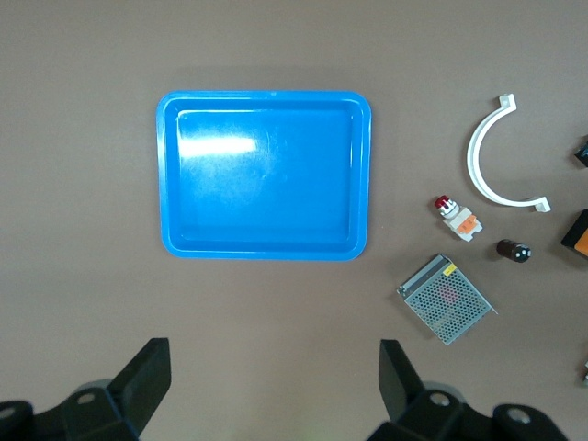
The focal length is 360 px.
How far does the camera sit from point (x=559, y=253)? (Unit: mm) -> ~601 millimetres
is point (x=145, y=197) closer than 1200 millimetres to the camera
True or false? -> true
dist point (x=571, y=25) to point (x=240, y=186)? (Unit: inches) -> ~22.6 inches
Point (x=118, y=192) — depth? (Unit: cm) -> ~59.8 centimetres
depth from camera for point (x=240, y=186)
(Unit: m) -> ~0.593 metres
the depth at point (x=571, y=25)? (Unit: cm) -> ~54.6 centimetres
